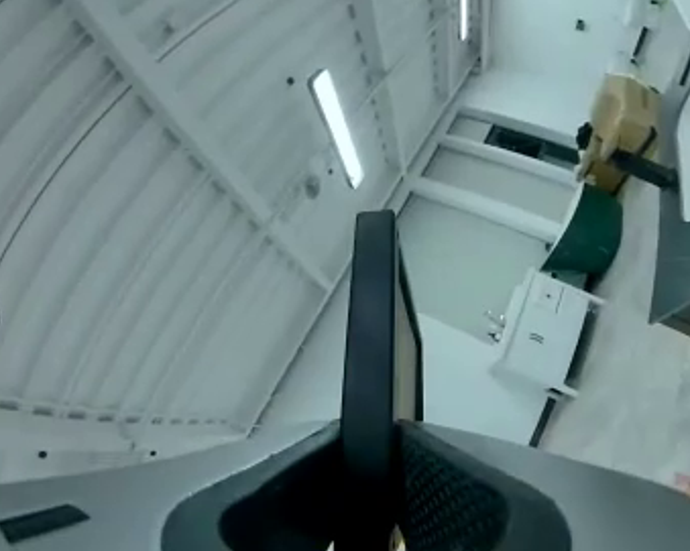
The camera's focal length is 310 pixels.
Judging by eye, the spot at pixel (94, 238) is one hundred forty-five centimetres from the camera.
Judging by eye, the spot at pixel (442, 415) is two hundred seventy-eight centimetres from the camera.
Judging by eye, the spot at pixel (499, 421) is two hundred sixty centimetres from the camera.
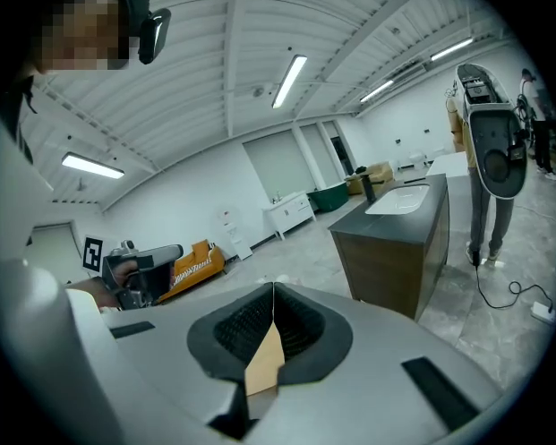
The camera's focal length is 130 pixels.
Judging by eye, the spot at pixel (312, 201) is three hundred fifty-eight centimetres from the camera.
Judging by eye, the spot at pixel (151, 183) is two hundred forty centimetres from the camera.
Judging by eye, the spot at pixel (223, 223) is two hundred eighty-six centimetres from the camera.
